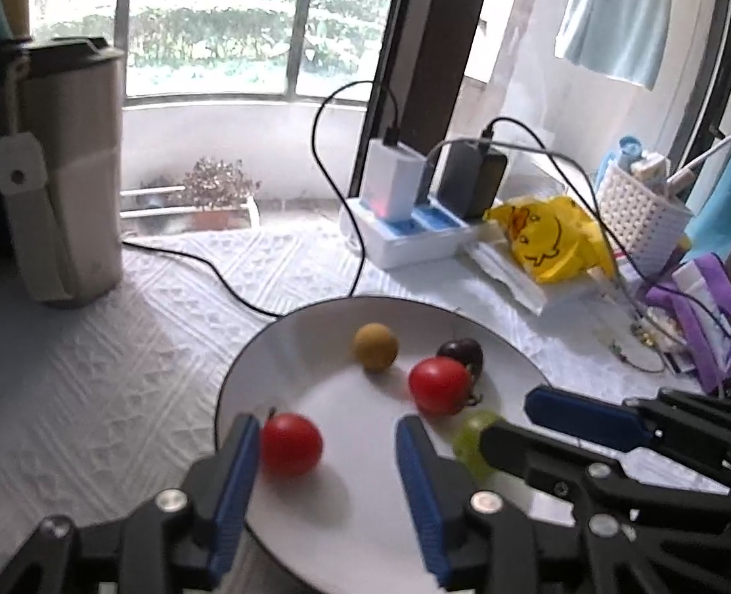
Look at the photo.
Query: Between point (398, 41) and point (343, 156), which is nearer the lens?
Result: point (398, 41)
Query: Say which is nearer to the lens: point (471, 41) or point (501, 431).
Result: point (501, 431)
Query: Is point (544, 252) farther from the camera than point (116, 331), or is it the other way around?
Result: point (544, 252)
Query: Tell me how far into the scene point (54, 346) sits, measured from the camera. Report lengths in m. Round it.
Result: 0.18
